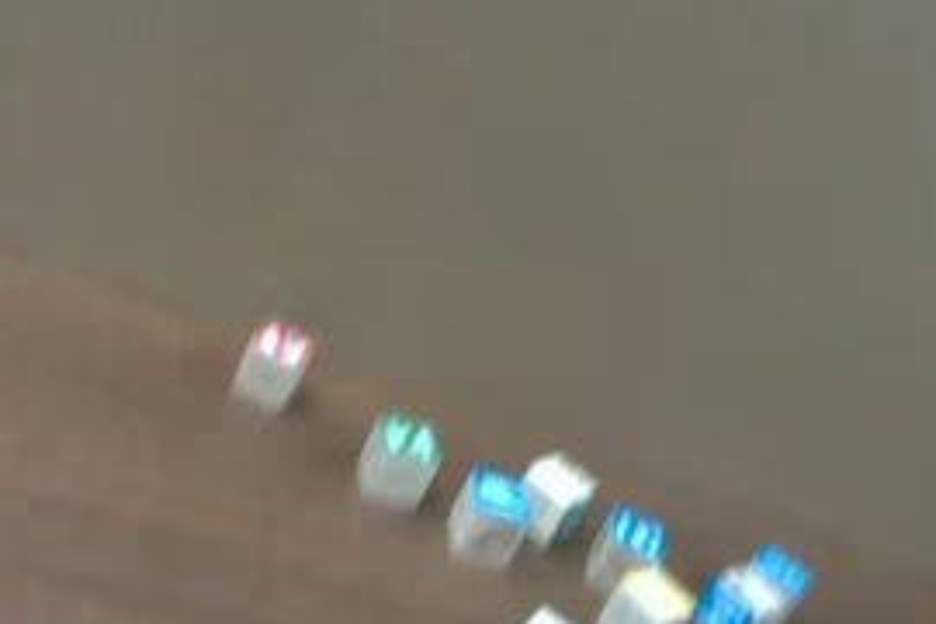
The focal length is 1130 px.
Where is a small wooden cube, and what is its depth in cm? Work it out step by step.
Location: (275, 362)
Edge pixels: (254, 406), (294, 326)
Apparent size = sqrt((294 - 254)**2 + (406 - 326)**2) = 89 px
True size ~ 4.8 cm
Distance = focal length * true size / apparent size = 1130 * 4.8 / 89 = 60.9 cm
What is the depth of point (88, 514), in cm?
47.0
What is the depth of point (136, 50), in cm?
60.1
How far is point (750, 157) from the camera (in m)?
0.643
